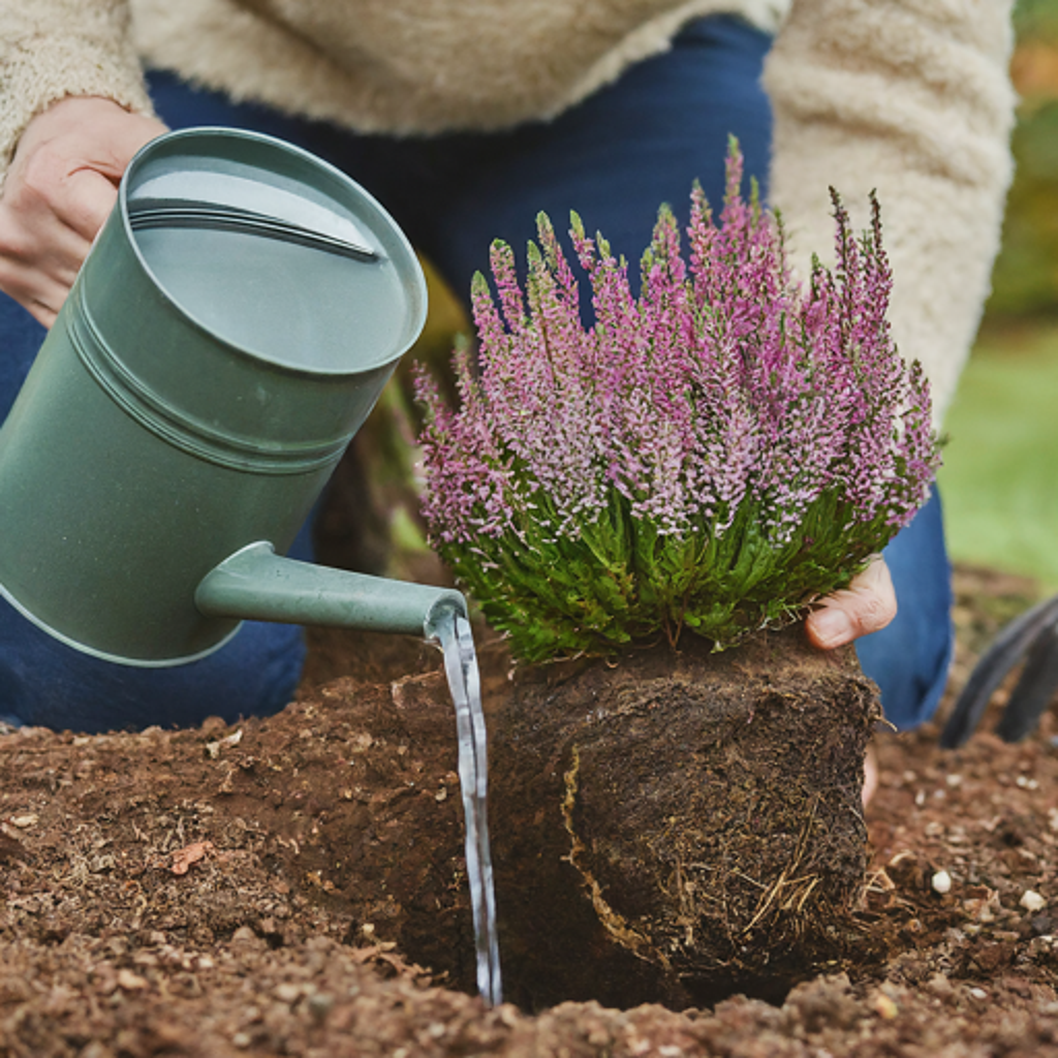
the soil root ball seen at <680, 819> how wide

Around 132 millimetres.

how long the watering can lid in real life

Around 110 millimetres.

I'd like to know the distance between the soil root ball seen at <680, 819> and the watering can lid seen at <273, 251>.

Around 235 millimetres.

